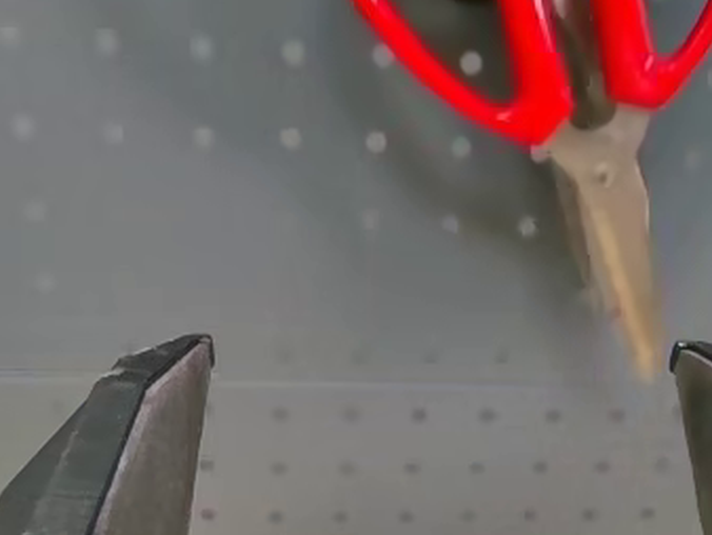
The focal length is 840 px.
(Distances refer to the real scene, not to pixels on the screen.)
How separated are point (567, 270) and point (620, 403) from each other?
6.0 cm

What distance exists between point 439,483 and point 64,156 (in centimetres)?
16.9

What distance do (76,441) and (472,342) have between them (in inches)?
7.57

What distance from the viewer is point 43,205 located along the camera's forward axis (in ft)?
0.784

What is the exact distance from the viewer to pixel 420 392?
28.0cm

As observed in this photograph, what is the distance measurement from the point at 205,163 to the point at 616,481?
7.56 inches

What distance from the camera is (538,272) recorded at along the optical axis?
0.262m

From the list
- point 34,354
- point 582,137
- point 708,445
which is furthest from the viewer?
point 34,354

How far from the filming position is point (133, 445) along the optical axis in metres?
0.094

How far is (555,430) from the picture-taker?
11.52 inches

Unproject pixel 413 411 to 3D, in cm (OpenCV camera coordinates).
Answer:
(2.0, 5.0, 28.3)

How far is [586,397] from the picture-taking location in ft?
0.941

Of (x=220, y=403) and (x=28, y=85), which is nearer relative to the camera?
(x=28, y=85)

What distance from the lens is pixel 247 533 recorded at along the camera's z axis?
30.2 centimetres

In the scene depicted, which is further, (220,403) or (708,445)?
(220,403)

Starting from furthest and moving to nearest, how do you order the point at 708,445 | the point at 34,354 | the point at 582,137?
the point at 34,354, the point at 582,137, the point at 708,445

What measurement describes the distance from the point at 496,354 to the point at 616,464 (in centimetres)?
7.3

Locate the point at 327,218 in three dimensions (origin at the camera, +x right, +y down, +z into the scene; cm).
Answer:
(-0.9, -1.4, 24.8)

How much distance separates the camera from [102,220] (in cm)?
24.2

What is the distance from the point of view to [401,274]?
0.258m

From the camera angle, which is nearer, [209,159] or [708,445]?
[708,445]

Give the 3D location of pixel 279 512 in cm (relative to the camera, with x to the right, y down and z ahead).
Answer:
(-2.8, 9.0, 29.8)

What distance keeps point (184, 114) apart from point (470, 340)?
4.50 inches
